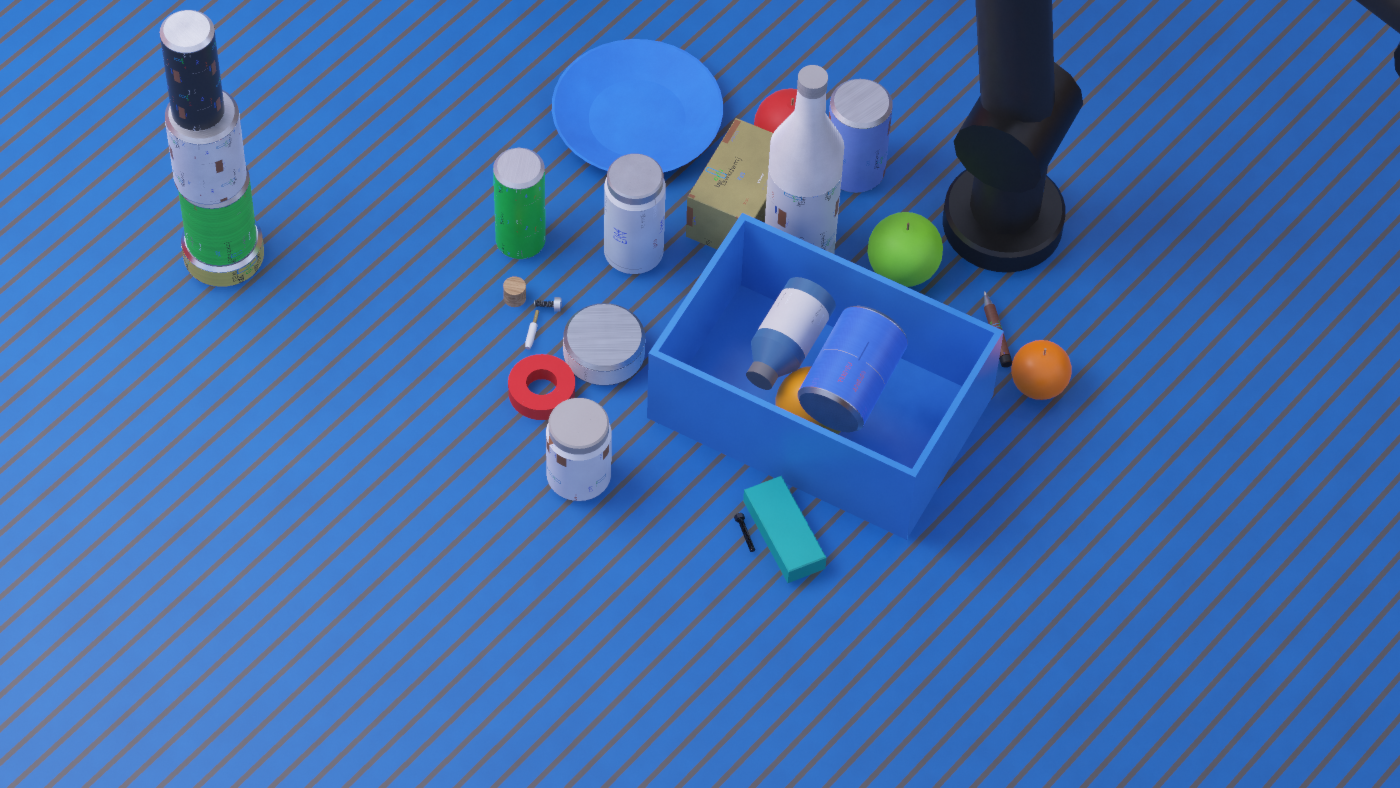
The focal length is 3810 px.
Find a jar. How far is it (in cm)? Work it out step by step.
Location: (634, 214)
Edges: (604, 213), (664, 213)
Size in the image = 664 − 604 = 60 px
Real size ≈ 6.2 cm
Depth = focal length × real size ÷ size in the image = 3810 × 6.2 ÷ 60 = 393.7 cm
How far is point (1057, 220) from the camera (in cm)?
404.3
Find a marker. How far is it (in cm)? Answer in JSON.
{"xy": [997, 324], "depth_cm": 399.5}
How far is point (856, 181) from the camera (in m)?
4.077
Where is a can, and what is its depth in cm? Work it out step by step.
Location: (192, 70)
Edges: (166, 74), (218, 67)
Size in the image = √((218 − 166)² + (74 − 67)²) = 52 px
Real size ≈ 5.1 cm
Depth = focal length × real size ÷ size in the image = 3810 × 5.1 ÷ 52 = 373.7 cm
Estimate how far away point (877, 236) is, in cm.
399.4
